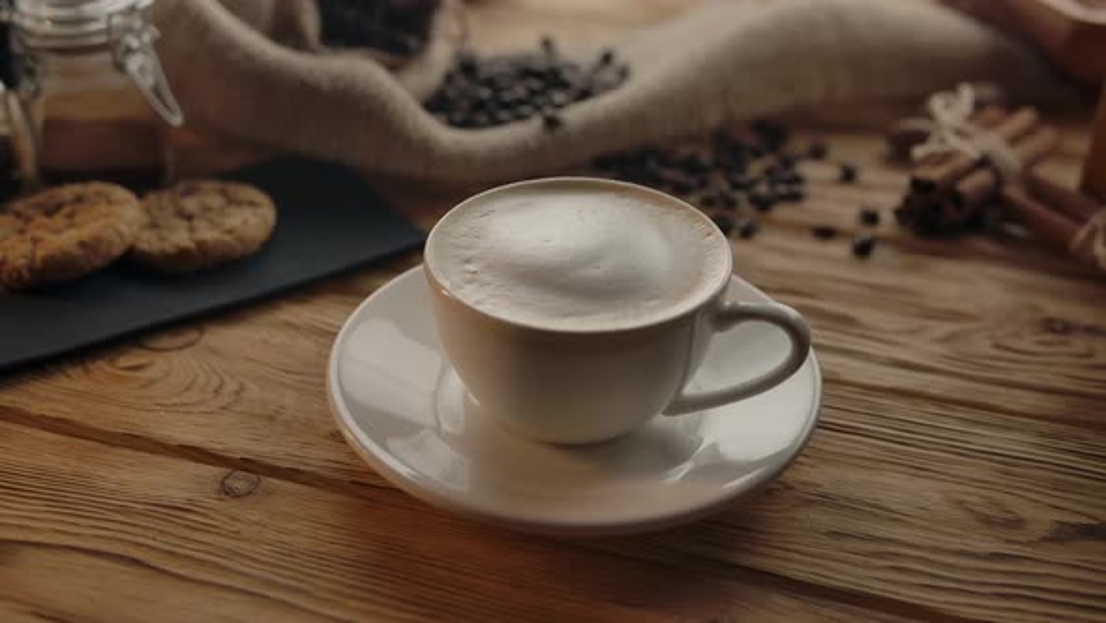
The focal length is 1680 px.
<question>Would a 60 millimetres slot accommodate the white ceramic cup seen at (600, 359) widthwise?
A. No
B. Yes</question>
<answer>A. No</answer>
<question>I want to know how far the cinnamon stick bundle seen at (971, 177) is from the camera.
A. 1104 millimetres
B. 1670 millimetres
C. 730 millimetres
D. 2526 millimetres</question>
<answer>C. 730 millimetres</answer>
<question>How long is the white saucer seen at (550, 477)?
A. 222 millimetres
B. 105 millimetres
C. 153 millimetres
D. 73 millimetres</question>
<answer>C. 153 millimetres</answer>
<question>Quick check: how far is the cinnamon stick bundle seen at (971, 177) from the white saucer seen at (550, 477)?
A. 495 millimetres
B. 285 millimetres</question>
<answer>B. 285 millimetres</answer>
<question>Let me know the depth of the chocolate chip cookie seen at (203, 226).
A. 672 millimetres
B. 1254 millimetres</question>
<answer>A. 672 millimetres</answer>
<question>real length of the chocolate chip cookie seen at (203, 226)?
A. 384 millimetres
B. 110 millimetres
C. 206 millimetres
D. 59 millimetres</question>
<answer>D. 59 millimetres</answer>
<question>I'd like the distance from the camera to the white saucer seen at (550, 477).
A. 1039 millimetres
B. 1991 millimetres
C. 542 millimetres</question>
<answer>C. 542 millimetres</answer>
